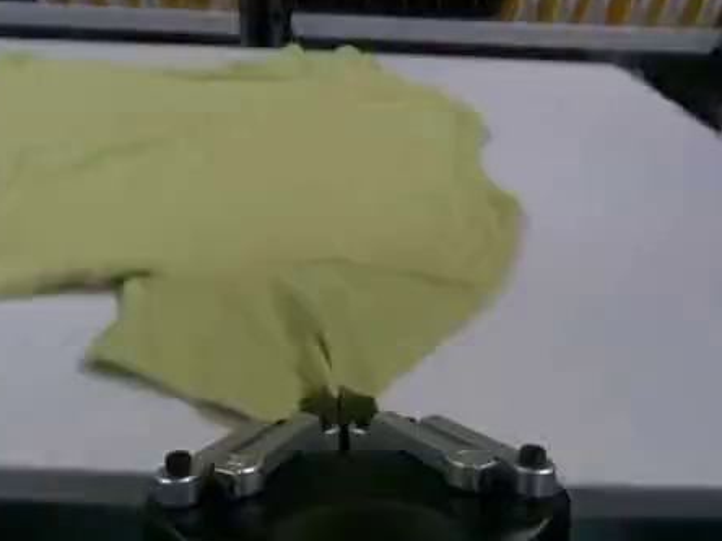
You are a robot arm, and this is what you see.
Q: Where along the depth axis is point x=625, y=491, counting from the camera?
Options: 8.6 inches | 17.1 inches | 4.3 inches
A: 8.6 inches
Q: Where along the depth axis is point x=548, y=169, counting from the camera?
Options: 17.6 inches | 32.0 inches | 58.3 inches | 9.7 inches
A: 17.6 inches
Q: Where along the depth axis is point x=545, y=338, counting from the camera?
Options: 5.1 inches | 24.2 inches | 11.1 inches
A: 11.1 inches
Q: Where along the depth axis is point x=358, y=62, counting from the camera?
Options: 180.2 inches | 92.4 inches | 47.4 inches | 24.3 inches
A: 24.3 inches
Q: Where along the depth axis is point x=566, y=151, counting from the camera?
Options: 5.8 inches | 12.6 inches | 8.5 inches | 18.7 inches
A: 18.7 inches
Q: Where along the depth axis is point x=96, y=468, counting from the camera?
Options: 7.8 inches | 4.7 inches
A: 7.8 inches
